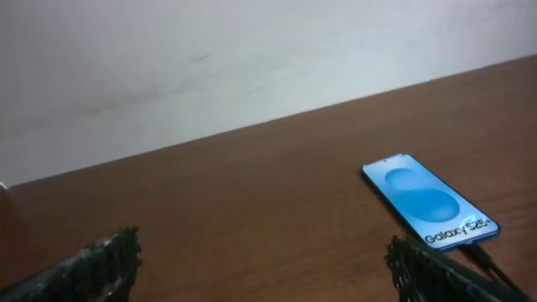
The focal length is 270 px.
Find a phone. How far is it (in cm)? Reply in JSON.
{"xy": [442, 217], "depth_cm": 29.2}
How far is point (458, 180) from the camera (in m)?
0.345
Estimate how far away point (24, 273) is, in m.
0.367
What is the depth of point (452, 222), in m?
0.284
